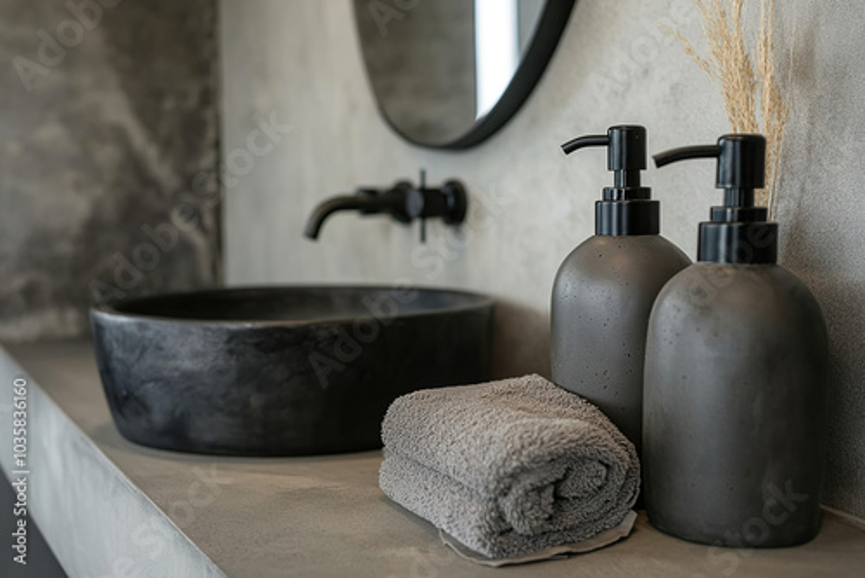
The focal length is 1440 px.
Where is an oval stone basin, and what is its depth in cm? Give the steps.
Position in the image: (281, 362)
Edge pixels: (104, 379), (488, 345)
Apparent span = √((488 − 104)² + (379 − 345)²) = 386 px
Actual span ≈ 30.6 cm
Distance from the camera = focal length × actual span ÷ apparent span = 1440 × 30.6 ÷ 386 = 114.2 cm
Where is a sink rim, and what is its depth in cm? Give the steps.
Position in the image: (284, 322)
Edge pixels: (90, 312), (492, 298)
Apparent span = √((492 − 90)² + (312 − 298)²) = 402 px
Actual span ≈ 33.3 cm
Distance from the camera = focal length × actual span ÷ apparent span = 1440 × 33.3 ÷ 402 = 119.3 cm
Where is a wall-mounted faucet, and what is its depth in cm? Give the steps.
Position in the image: (398, 205)
Edge pixels: (310, 215), (467, 198)
Apparent span = √((467 − 310)² + (215 − 198)²) = 158 px
Actual span ≈ 15.4 cm
Distance from the camera = focal length × actual span ÷ apparent span = 1440 × 15.4 ÷ 158 = 140.4 cm
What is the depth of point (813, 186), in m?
0.96
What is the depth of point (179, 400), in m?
1.14
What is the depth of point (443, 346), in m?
1.18
